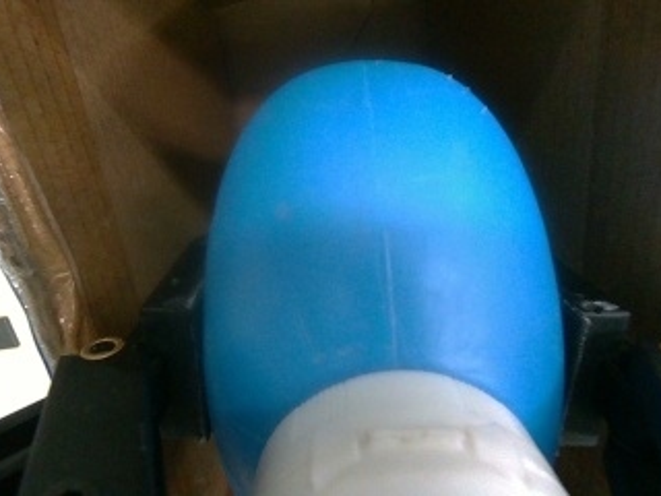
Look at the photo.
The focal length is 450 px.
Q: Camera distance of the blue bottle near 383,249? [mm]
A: 67 millimetres
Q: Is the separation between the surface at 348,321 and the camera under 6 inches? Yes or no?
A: yes
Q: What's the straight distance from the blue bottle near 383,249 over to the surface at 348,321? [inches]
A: 0.5 inches
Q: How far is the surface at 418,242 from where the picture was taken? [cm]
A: 6.7 centimetres
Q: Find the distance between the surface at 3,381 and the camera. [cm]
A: 28.7 centimetres
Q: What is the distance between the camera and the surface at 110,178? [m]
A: 0.085 metres
